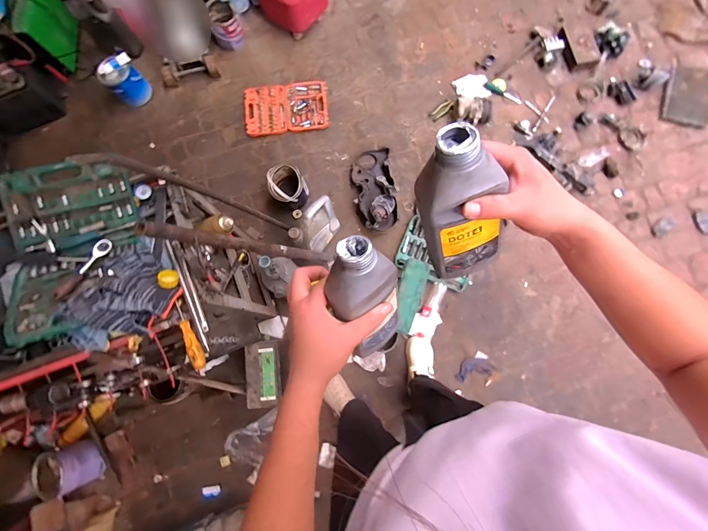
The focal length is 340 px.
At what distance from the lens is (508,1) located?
1.60m

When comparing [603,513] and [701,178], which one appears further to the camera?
[701,178]

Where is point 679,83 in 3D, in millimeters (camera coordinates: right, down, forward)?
(1431, -799, 1484)

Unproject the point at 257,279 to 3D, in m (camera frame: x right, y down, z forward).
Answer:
(-0.388, 0.057, 1.361)

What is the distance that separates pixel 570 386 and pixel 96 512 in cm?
192.1

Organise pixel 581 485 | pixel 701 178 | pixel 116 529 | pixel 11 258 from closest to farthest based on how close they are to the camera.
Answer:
1. pixel 581 485
2. pixel 11 258
3. pixel 116 529
4. pixel 701 178

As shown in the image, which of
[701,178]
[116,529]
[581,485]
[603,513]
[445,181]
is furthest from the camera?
[701,178]

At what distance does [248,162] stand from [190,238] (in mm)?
925

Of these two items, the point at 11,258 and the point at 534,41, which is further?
the point at 534,41

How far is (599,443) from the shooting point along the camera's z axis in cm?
24.4

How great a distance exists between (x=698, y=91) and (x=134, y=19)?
97.99 inches

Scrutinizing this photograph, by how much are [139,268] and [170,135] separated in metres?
1.10

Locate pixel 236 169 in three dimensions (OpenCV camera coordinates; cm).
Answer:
(-53.7, -43.7, 153.9)

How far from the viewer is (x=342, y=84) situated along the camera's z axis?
155.1 centimetres

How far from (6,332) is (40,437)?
98.9 cm

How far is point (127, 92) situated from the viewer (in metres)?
1.45

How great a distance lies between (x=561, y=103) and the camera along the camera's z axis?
151.4 centimetres

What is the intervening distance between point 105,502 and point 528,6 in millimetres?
2825

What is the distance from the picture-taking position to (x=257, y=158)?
1.54 metres

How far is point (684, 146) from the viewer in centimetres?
149.3

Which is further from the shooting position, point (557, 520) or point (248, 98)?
point (248, 98)

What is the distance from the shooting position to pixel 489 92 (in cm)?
152.2

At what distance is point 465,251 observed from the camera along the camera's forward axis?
0.37 m
